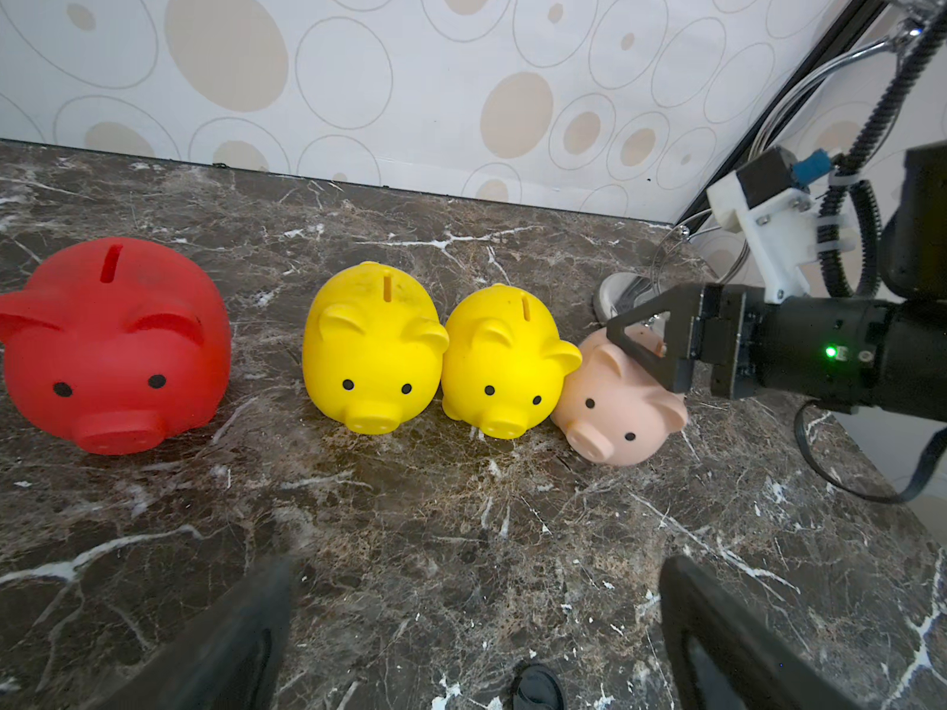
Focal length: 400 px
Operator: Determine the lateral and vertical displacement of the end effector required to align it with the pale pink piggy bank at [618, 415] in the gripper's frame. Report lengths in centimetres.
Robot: Move the gripper 11.4 cm to the right and 9.4 cm down.
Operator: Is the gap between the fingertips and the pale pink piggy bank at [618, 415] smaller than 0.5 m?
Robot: Yes
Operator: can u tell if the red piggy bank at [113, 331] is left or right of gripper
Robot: The red piggy bank at [113, 331]? left.
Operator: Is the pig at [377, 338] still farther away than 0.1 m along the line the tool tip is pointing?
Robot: Yes
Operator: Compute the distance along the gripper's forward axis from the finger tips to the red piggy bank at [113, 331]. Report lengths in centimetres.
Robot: Looks like 11.7 cm.
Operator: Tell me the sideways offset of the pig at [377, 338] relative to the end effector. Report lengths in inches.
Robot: About 2.3 in to the left.
